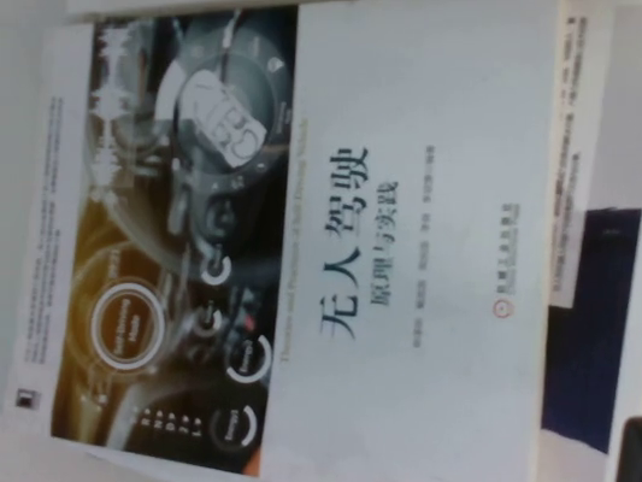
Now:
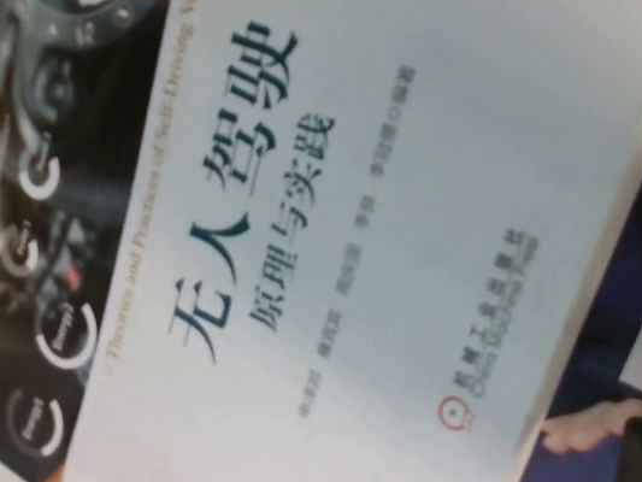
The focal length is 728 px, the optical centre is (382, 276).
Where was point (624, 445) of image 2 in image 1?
on the gripper
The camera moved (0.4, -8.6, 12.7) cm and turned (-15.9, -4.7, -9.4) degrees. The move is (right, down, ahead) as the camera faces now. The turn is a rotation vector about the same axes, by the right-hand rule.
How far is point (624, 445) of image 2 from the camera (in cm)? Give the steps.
In image 1: it moves with the camera, so can't triangulate
Depth ≈ 11.5 cm
